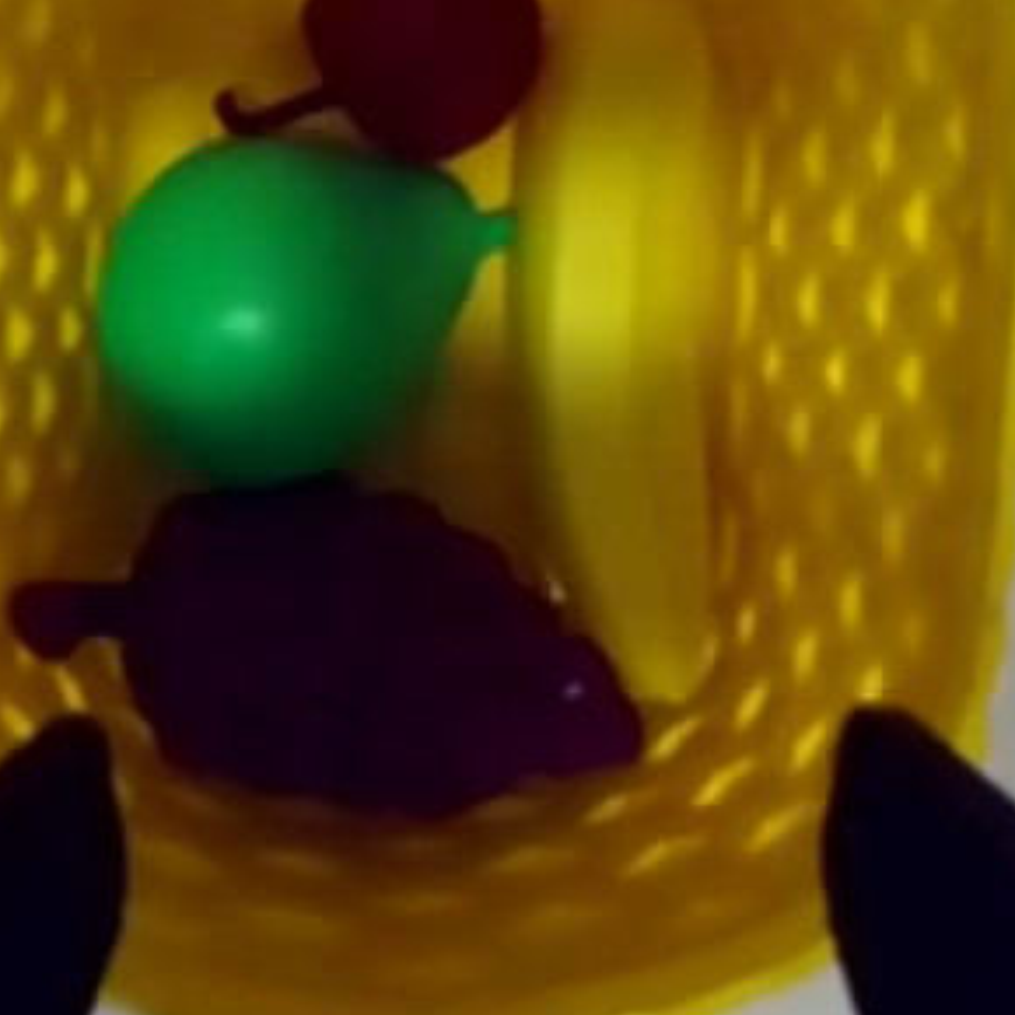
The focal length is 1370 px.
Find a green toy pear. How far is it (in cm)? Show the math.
Location: (257, 327)
Opposite edges: (179, 466), (362, 148)
Apparent span = sqrt((362 - 179)^2 + (466 - 148)^2) = 367 px
Actual span: about 6.6 cm
Distance from the camera = focal length * actual span / apparent span = 1370 * 6.6 / 367 = 24.6 cm
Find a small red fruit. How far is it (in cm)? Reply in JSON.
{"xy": [425, 36], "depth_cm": 23.7}
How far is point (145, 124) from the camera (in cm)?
25.3
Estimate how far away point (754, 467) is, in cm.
27.6
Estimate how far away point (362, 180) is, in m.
0.237
